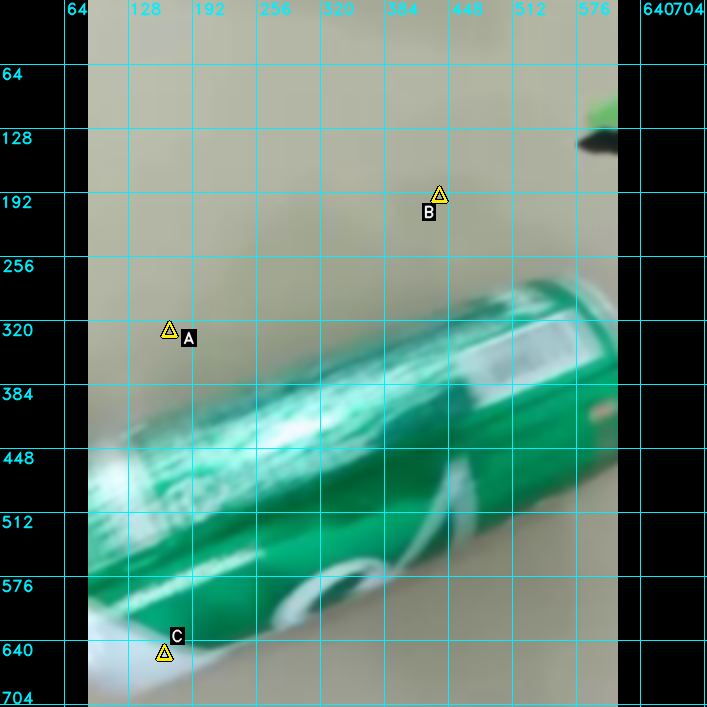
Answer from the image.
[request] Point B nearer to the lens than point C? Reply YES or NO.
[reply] NO
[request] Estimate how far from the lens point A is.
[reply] 0.209 m
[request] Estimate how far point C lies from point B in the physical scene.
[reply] 0.151 m
